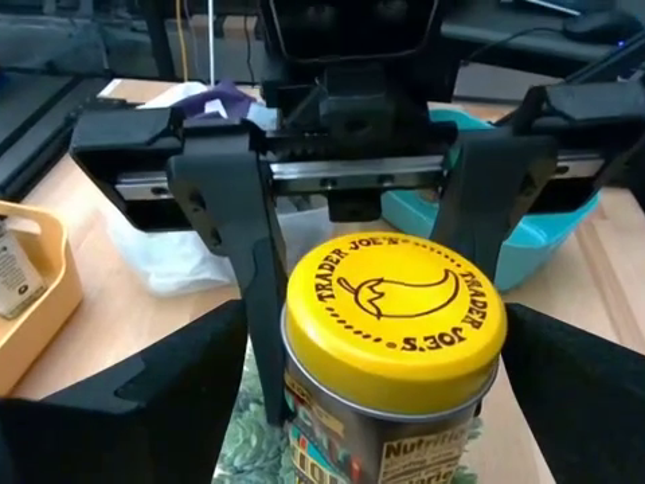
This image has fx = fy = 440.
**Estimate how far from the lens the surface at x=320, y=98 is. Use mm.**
142 mm.

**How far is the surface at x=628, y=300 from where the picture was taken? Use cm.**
41 cm.

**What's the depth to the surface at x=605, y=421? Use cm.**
Roughly 7 cm from the viewpoint.

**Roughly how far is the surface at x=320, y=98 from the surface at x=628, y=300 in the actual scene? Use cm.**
Looks like 41 cm.

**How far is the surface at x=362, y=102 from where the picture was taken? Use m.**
Depth: 0.14 m.

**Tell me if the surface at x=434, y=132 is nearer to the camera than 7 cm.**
No

